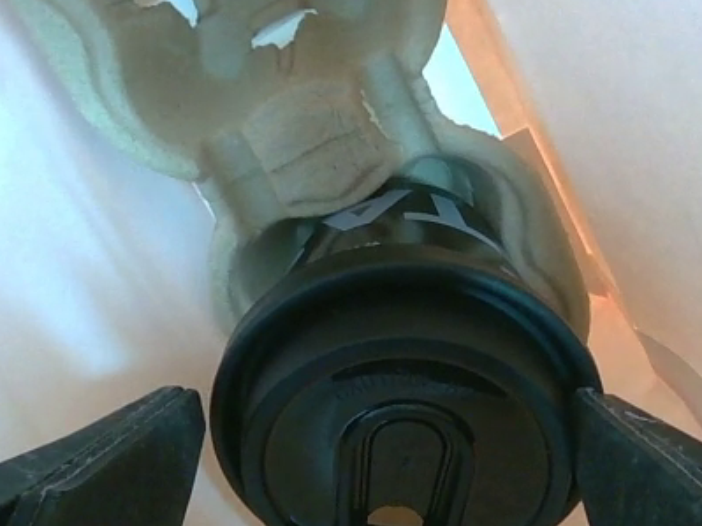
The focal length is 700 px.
<question>Estimate depth: the spot at pixel (243, 375). (Unit: cm) Roughly is fine. Don't use digits.</question>
<answer>fourteen centimetres</answer>
<question>Depth to the spot at pixel (588, 55), please. (Unit: cm) Roughly is fine. Don't use digits.</question>
<answer>sixteen centimetres</answer>
<question>depth of the spot at pixel (667, 192)
(Unit: cm) Roughly is fine. Don't use digits.</question>
<answer>sixteen centimetres</answer>
<question>How far does the spot at pixel (537, 146) lie from the point of view of this shot in cm? Roughly is fine. Don't use digits.</question>
<answer>nineteen centimetres</answer>
<question>How far apart are the spot at pixel (243, 375) and the spot at pixel (588, 55) in real space, point to point in cm? Roughly is fine. Don't use digits.</question>
<answer>ten centimetres</answer>
<question>Could you estimate how far the spot at pixel (386, 379) is from the camera in cm? Roughly is fine. Don't use digits.</question>
<answer>thirteen centimetres</answer>
<question>Where along the depth axis is the spot at pixel (2, 310), counting from the camera in cm? Roughly is fine. Don't use digits.</question>
<answer>twenty-three centimetres</answer>
